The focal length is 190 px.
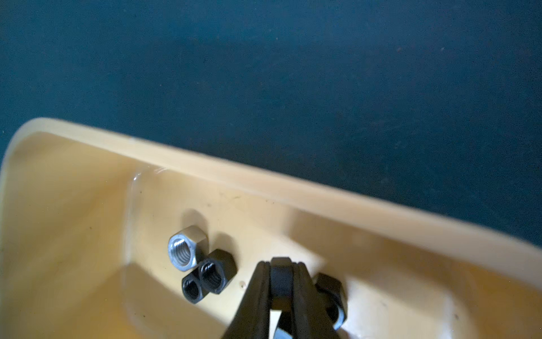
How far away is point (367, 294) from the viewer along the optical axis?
0.329 feet

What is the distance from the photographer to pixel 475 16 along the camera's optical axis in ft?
0.282

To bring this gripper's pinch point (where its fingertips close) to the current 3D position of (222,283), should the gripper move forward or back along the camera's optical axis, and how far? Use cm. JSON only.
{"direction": "forward", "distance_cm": 2.2}

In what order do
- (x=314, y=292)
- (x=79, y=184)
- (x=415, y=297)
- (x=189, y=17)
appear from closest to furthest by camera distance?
(x=314, y=292), (x=415, y=297), (x=79, y=184), (x=189, y=17)

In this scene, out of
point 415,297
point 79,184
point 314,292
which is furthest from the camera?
point 79,184

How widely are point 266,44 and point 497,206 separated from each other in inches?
5.63

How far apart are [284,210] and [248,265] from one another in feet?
0.143

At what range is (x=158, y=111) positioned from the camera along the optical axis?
0.156m

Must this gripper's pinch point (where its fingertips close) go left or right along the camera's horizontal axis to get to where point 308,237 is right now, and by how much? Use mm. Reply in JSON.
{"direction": "right", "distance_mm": 18}

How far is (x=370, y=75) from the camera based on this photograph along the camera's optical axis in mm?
102

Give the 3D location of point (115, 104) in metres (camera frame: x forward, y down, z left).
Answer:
(0.176, -0.053, 0.150)

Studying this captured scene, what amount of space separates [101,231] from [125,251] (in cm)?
2.5

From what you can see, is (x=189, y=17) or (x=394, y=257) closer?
(x=394, y=257)

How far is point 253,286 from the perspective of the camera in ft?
0.244

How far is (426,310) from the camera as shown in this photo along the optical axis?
0.092 meters

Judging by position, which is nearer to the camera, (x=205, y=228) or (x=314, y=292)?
(x=314, y=292)

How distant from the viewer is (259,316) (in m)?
0.061

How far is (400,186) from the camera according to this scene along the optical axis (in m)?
0.096

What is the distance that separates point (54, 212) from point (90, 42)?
163 mm

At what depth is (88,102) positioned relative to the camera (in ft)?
0.625

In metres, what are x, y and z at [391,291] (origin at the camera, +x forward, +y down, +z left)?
(0.097, 0.060, -0.058)

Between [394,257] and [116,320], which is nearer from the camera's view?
[394,257]

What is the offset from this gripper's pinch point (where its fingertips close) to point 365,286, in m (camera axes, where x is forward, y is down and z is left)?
(0.005, 0.009, -0.046)

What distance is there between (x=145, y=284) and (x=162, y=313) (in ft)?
0.085

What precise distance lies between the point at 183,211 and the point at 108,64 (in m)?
0.154

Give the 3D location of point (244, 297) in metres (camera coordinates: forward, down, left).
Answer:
(0.070, 0.045, 0.012)

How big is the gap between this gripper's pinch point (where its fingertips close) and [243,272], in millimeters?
41
